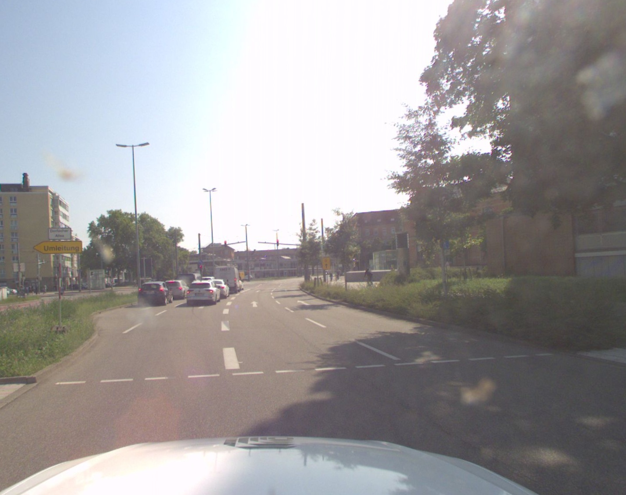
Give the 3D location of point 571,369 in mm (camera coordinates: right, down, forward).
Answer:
(3837, 1856, 7013)

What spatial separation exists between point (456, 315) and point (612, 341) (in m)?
3.49

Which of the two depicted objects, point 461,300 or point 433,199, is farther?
point 433,199

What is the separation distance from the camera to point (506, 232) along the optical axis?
3446cm

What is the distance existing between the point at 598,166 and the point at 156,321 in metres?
17.2

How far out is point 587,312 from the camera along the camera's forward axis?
9.60 meters

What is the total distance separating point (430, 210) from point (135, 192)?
25830mm

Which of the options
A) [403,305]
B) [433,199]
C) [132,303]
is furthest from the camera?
[132,303]

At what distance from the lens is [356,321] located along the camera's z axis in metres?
14.0

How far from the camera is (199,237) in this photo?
54527 mm

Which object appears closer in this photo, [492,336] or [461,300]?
[492,336]

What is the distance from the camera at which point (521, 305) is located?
10105 mm

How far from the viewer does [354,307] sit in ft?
66.5

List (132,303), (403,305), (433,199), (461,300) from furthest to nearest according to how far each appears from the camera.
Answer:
(132,303), (403,305), (433,199), (461,300)

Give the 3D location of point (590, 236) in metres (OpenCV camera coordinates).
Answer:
(17.11, -0.57, 29.89)

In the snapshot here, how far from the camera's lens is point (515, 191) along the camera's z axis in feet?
62.8

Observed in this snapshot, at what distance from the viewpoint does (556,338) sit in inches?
342

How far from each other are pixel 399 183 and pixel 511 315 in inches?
200

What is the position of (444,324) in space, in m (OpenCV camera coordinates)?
(3.52, 2.14, 12.34)

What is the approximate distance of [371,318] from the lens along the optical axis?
1518 centimetres

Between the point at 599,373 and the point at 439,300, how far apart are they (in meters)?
7.62

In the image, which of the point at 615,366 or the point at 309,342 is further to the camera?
the point at 309,342

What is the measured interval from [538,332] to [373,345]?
3.16 m
